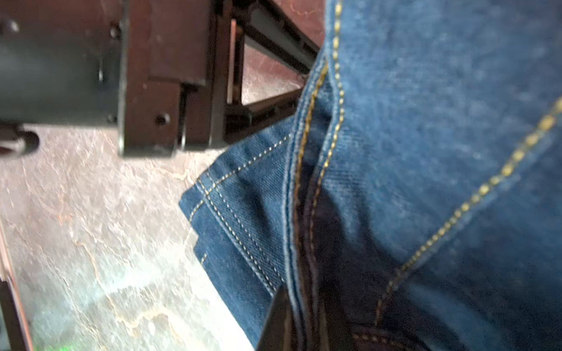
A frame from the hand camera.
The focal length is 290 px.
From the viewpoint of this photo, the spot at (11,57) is 7.8 cm away.
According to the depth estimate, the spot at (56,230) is 32.1 cm from the camera.
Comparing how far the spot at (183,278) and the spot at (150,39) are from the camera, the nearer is the spot at (150,39).
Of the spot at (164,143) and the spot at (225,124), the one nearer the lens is the spot at (164,143).
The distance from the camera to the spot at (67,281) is 30.6 cm.
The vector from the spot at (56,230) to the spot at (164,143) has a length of 32.0 cm.
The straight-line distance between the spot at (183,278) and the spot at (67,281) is 15.6 cm.
